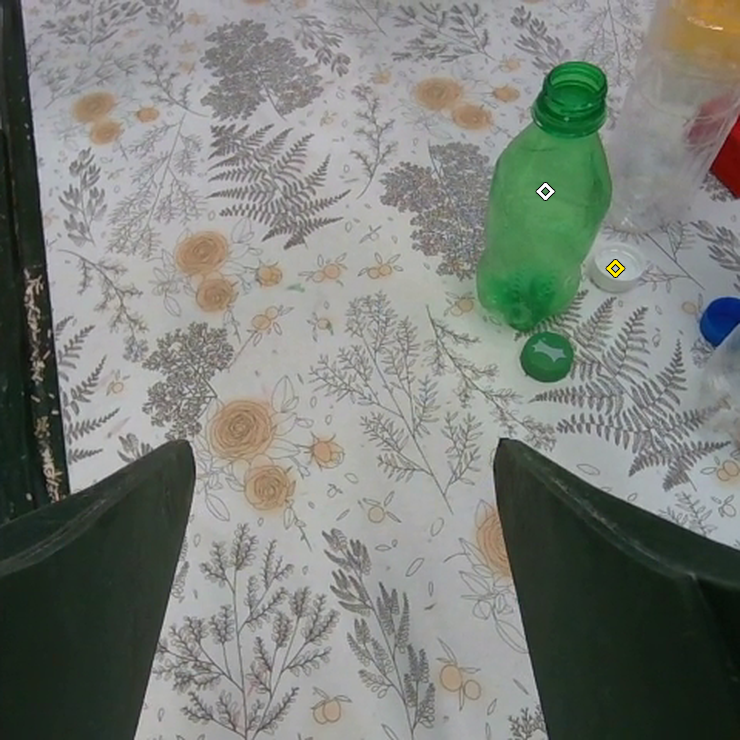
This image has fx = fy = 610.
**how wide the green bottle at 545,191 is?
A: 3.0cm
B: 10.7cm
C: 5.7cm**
C: 5.7cm

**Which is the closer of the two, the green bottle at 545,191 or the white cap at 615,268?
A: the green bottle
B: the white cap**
A: the green bottle

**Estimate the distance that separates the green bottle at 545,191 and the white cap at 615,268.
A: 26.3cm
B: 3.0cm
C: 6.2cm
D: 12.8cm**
D: 12.8cm

